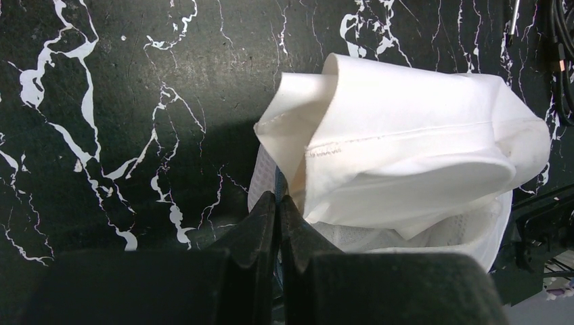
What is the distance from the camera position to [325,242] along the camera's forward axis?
8.6 cm

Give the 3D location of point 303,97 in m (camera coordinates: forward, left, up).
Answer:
(0.109, -0.008, 0.025)

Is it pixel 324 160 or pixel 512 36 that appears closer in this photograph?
pixel 324 160

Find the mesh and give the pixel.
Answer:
(434, 229)

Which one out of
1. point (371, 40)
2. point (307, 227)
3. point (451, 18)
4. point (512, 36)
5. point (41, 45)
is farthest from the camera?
point (512, 36)

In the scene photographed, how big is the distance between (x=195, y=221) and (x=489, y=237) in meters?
0.19

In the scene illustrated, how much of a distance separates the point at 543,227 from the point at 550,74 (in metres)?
0.18

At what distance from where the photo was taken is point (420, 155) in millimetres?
114

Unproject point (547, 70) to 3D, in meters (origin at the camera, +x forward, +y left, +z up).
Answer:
(0.330, -0.304, 0.108)

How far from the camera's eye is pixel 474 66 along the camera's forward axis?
0.941 feet

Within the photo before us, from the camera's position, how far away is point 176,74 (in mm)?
190

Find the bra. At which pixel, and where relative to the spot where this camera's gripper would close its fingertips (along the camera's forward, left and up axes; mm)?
(406, 149), offset (-38, -50, 24)

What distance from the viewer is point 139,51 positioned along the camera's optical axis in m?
0.18

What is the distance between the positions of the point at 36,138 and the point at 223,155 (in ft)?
0.36

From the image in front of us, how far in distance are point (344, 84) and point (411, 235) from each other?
5.28 inches

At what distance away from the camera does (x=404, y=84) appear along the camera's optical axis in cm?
11.1

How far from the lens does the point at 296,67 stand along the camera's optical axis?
8.66 inches

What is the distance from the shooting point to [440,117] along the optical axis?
0.388 feet

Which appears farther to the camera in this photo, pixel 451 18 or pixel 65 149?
pixel 451 18
